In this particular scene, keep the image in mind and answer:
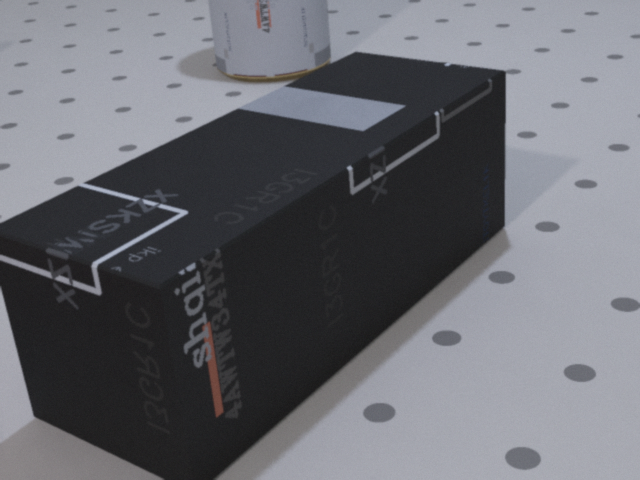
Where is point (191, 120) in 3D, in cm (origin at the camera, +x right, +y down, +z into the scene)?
(-7.2, -6.7, 55.4)

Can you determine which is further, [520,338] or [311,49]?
[311,49]

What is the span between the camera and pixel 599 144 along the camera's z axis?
0.48 meters

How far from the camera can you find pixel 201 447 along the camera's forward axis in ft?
0.89

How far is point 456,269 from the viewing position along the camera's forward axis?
378 millimetres

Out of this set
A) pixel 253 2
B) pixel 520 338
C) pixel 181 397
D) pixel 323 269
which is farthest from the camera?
pixel 253 2

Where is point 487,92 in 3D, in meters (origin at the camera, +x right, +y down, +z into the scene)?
(0.062, -0.055, 0.367)

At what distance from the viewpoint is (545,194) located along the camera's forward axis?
432 mm

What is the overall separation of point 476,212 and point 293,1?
25.3 centimetres

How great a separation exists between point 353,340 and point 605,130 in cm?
23.1

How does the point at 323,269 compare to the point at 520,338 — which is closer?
the point at 323,269

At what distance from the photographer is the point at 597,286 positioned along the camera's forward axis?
0.36 meters

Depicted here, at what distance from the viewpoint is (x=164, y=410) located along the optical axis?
0.27 m

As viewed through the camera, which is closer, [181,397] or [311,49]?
[181,397]

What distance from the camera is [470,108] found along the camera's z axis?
358mm

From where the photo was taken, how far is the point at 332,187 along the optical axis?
0.30 m

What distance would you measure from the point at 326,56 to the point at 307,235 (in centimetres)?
34.6

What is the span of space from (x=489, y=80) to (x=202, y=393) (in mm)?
171

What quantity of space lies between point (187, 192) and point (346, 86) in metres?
0.10

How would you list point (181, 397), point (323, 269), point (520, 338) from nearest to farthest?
point (181, 397) → point (323, 269) → point (520, 338)

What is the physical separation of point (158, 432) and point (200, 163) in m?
0.09

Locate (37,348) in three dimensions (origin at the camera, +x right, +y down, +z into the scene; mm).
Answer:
(-84, 32, 293)

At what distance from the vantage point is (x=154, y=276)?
248 millimetres
